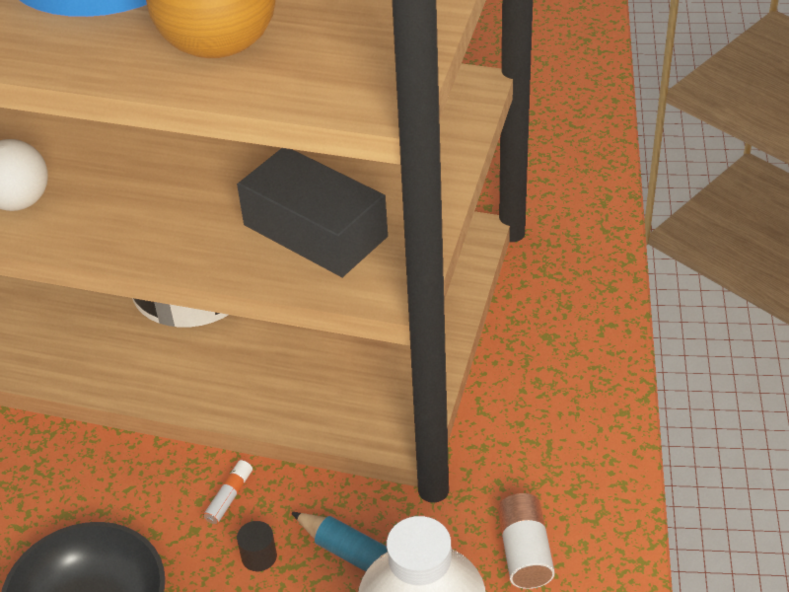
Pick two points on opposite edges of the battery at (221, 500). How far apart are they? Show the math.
Actual size ≈ 4.5 cm
Edges: (208, 521), (247, 463)
Size in the image = √((247 − 208)² + (521 − 463)²) = 70 px
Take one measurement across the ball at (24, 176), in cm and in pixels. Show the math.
Actual size ≈ 3.9 cm
Edges: (24, 142), (24, 208)
Size in the image = 208 − 142 = 66 px
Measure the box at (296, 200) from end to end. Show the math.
Actual size ≈ 8.5 cm
Edges: (248, 175), (379, 244)
Size in the image = √((379 − 248)² + (244 − 175)²) = 148 px
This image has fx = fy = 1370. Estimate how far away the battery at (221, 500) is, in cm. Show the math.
Depth = focal length × actual size ÷ size in the image = 1370 × 4.5 ÷ 70 = 88.1 cm
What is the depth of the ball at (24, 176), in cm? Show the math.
Depth = focal length × actual size ÷ size in the image = 1370 × 3.9 ÷ 66 = 81.0 cm
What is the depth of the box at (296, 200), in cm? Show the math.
Depth = focal length × actual size ÷ size in the image = 1370 × 8.5 ÷ 148 = 78.7 cm
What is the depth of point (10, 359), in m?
0.920
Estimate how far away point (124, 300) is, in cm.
95.4
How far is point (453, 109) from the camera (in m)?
0.876
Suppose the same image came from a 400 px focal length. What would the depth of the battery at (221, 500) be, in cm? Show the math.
Depth = focal length × actual size ÷ size in the image = 400 × 4.5 ÷ 70 = 25.7 cm
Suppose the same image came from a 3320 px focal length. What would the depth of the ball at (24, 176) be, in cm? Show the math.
Depth = focal length × actual size ÷ size in the image = 3320 × 3.9 ÷ 66 = 196.2 cm
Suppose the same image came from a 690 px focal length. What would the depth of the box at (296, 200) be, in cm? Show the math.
Depth = focal length × actual size ÷ size in the image = 690 × 8.5 ÷ 148 = 39.6 cm
